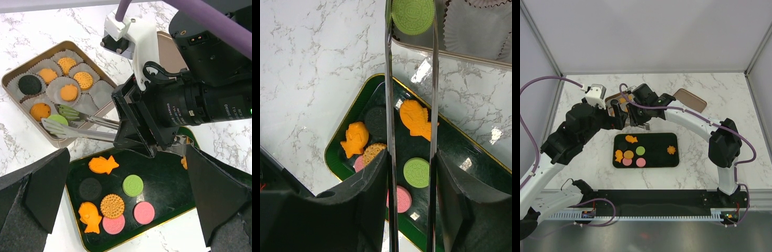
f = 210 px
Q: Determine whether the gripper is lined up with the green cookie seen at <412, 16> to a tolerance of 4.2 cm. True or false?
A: false
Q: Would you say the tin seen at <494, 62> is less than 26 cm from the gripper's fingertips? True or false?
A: true
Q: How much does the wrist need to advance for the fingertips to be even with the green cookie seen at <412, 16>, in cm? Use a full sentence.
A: The gripper's remaining advance to be level with the green cookie seen at <412, 16> is 8.6 cm.
